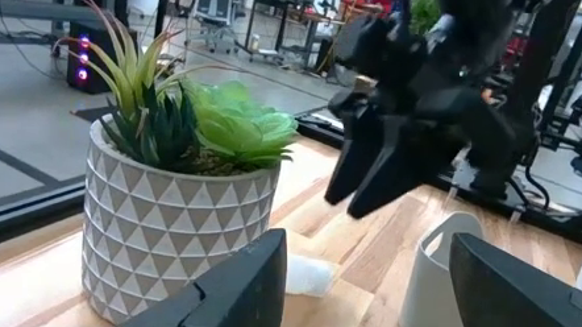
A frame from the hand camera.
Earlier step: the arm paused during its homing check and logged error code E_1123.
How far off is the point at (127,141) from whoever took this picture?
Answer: 27.2 centimeters
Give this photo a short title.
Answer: Tabletop in a robotics workspace
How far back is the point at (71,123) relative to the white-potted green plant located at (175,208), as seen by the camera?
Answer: 259.7 centimeters
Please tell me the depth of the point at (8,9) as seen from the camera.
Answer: 301.2 centimeters
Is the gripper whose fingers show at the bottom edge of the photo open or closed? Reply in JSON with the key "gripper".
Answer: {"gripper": "open"}
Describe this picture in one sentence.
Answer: A plant in a triangle-patterned pot and a white cup-like object sit on a wooden tabletop, with a blurry black robotic device behind them and a cluttered room in the background.
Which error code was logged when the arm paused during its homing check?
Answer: The logged error code was E_1123.
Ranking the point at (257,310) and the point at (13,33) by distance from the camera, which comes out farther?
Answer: the point at (13,33)
